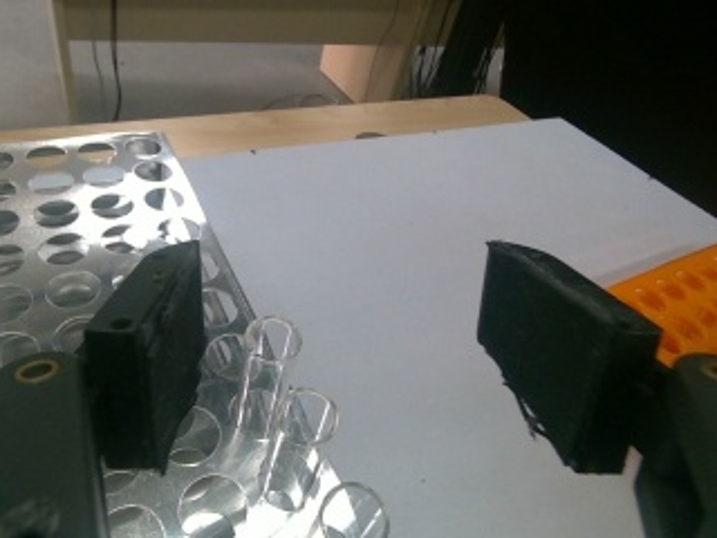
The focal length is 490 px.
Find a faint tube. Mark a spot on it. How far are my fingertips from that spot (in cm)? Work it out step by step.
Where the fingertips would meet: at (336, 277), depth ≈ 11.2 cm
Faint tube: at (287, 476), depth ≈ 14.5 cm
Ahead = object depth − fingertip depth = 14.5 − 11.2 = 3.3 cm
Right of the fingertips ≈ -1.2 cm
Down from the fingertips ≈ 6.0 cm
Distance = √(ahead² + right² + down²) = √(3.3² + (-1.2)² + 6.0²) = 7.0 cm
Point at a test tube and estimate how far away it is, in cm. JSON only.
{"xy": [267, 384], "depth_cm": 16.6}
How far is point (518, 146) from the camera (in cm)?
50.1
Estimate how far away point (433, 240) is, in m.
0.362
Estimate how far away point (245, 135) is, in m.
0.466
